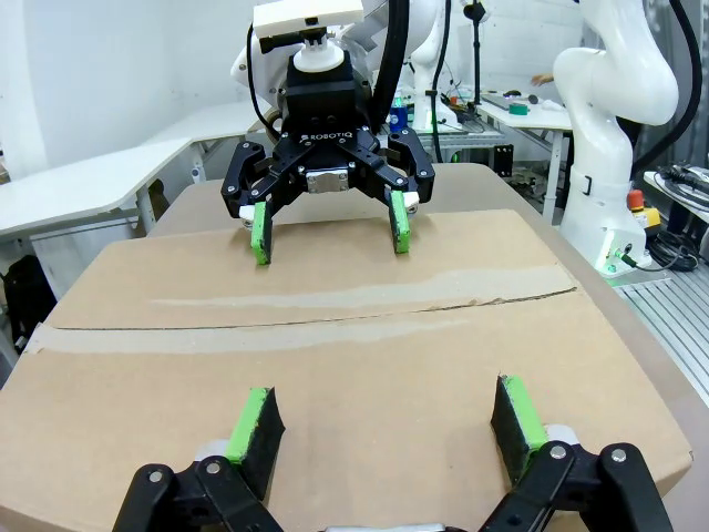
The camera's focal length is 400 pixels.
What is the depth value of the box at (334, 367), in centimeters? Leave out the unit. 17.3
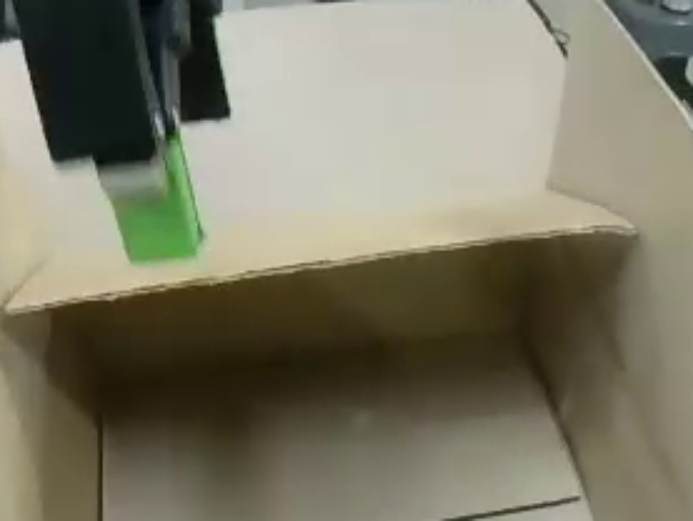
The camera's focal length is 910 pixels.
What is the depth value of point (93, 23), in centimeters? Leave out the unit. 19.2
